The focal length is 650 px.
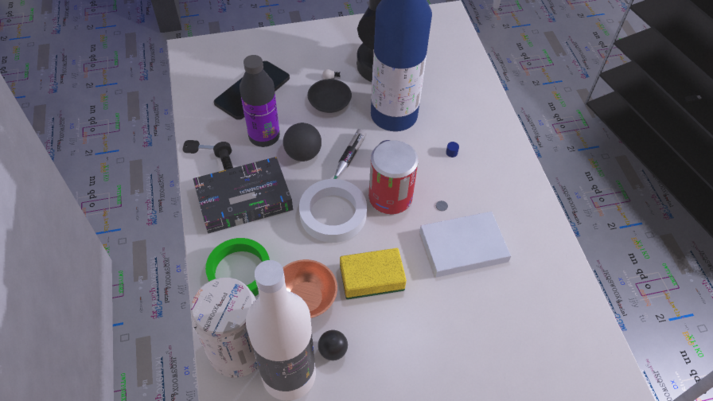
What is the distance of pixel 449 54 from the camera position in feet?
4.251

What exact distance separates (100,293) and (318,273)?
98.8cm

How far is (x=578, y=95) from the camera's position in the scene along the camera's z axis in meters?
2.339

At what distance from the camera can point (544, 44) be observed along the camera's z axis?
8.168ft

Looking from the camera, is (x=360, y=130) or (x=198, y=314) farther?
(x=360, y=130)

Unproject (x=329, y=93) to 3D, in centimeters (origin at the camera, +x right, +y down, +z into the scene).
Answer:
(-5.0, -20.2, 122.4)

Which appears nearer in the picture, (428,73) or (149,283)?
(428,73)

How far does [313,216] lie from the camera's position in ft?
3.416

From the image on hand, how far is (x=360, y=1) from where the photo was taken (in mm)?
2613

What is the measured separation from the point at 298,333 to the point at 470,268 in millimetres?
367

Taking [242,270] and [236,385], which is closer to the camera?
[236,385]

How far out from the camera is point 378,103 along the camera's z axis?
1.139m

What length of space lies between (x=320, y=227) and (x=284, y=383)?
0.901ft

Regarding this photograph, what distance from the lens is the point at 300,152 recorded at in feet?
3.576

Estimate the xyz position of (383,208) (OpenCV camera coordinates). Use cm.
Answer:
(4.5, 1.2, 105.8)

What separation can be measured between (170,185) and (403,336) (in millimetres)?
1331

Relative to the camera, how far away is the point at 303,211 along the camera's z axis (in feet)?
3.435
